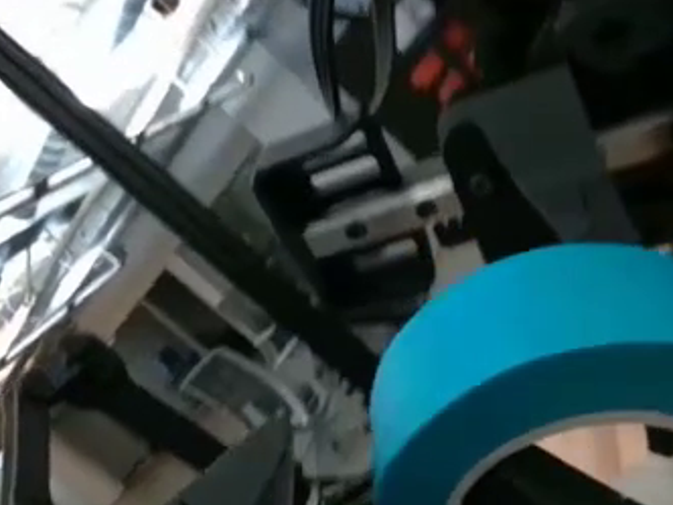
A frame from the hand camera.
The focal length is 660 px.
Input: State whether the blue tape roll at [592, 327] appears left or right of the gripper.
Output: It's right for the blue tape roll at [592, 327].
